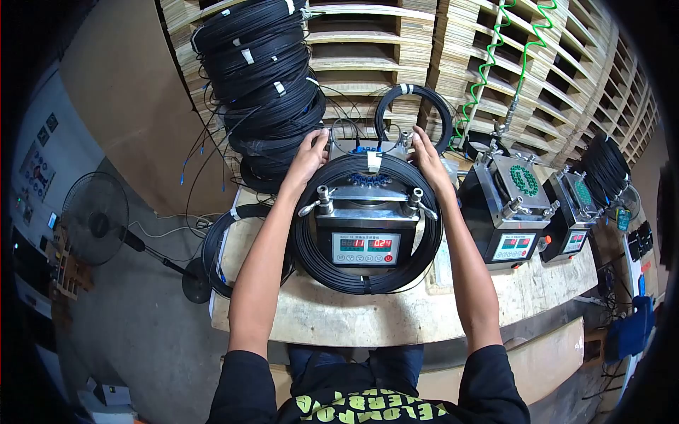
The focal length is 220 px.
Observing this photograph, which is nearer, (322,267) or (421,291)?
(322,267)

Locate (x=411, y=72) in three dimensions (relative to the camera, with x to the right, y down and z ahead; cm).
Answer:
(26.0, -54.8, 67.0)

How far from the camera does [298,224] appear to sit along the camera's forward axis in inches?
16.46

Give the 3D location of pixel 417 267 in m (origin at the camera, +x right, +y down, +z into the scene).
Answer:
(0.161, 0.114, 0.444)

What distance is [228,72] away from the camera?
0.390 metres

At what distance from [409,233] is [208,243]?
594 mm

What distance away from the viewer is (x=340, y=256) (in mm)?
494

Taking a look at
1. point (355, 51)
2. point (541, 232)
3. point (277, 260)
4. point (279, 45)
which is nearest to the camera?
point (277, 260)

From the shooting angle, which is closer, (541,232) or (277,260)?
(277,260)

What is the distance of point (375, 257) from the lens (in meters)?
0.493

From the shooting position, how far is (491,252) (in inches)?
18.93

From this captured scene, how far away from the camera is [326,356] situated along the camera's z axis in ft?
1.723

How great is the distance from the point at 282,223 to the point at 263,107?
1.150 ft

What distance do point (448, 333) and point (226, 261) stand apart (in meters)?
0.710

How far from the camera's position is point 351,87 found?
0.762 meters

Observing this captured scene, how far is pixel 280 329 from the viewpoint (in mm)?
519

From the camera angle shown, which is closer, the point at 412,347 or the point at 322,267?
the point at 322,267

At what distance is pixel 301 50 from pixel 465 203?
69.7 cm

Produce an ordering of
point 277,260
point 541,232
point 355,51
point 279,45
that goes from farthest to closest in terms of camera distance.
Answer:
point 355,51 > point 541,232 > point 279,45 > point 277,260

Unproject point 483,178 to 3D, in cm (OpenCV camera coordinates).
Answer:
(38.9, -10.2, 50.4)

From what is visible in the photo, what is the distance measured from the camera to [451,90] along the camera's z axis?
2.308ft

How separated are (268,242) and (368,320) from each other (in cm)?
36.9

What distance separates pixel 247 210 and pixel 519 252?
2.933ft
